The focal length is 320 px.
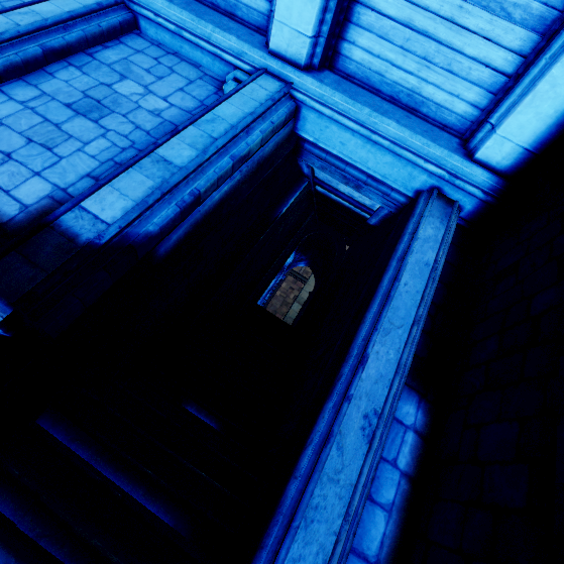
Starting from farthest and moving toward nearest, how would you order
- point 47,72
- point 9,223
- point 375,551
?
1. point 47,72
2. point 9,223
3. point 375,551

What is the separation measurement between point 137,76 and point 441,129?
4.53m

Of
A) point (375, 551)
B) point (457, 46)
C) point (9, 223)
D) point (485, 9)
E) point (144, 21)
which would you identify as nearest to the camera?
point (375, 551)

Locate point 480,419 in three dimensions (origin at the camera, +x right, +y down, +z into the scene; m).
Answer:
(1.78, 1.22, 2.97)

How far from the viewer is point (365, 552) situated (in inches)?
110

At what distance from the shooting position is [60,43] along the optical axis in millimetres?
4292

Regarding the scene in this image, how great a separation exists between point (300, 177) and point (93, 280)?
18.5 feet

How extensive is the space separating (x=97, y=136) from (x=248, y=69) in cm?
240

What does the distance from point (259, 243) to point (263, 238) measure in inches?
6.3

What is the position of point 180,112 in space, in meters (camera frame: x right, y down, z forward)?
(-1.44, -2.40, 4.43)

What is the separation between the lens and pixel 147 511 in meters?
2.97

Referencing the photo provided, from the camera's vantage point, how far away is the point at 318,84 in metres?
4.57

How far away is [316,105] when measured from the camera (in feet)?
15.1

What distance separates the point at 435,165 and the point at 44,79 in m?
5.44

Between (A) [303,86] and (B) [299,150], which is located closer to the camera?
(A) [303,86]

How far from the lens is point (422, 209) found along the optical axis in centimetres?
451

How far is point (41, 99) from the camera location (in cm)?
399

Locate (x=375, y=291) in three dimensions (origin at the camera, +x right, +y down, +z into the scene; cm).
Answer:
(110, 9, 379)

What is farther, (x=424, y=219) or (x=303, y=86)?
(x=303, y=86)

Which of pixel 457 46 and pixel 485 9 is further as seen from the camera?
pixel 457 46

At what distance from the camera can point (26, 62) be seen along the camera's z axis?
4.07 meters

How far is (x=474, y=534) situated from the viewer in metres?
2.40

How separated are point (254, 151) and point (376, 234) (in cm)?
378
